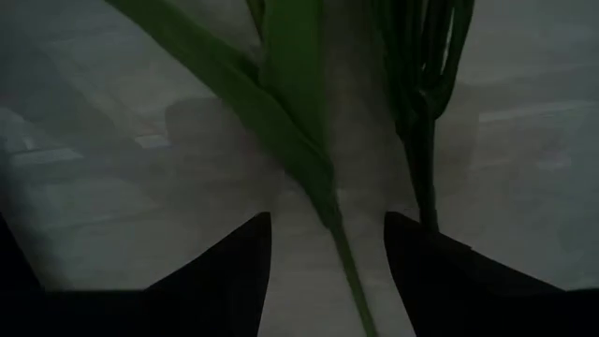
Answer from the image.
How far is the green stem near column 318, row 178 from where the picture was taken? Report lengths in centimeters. Approx. 10.5 cm
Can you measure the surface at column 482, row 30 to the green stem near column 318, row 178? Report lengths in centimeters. Approx. 6.9 cm
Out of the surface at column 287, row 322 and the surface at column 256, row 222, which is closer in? The surface at column 256, row 222
